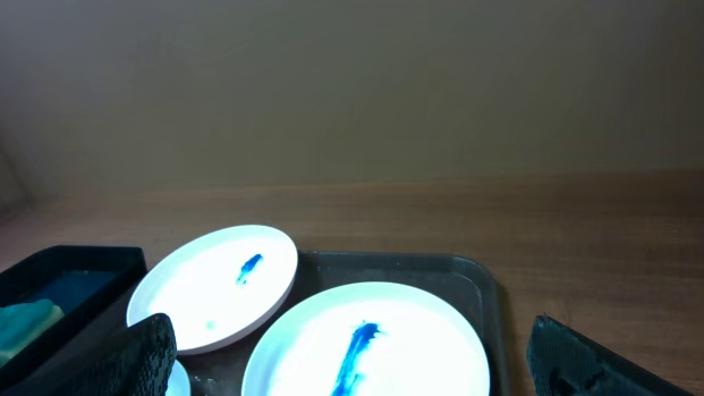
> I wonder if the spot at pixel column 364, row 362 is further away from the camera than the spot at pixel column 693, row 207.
nope
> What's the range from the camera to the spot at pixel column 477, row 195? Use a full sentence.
The spot at pixel column 477, row 195 is at a depth of 535 mm.
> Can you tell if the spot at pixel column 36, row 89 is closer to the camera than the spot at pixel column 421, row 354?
nope
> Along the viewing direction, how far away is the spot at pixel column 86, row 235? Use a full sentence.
The z-distance from the camera to the spot at pixel column 86, row 235 is 615 mm.
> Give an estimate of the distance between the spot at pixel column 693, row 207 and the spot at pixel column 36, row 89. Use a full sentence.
Between the spot at pixel column 693, row 207 and the spot at pixel column 36, row 89, the distance is 1088 mm.
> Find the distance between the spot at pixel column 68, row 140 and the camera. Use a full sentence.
Seen from the camera, the spot at pixel column 68, row 140 lies at a depth of 761 mm.
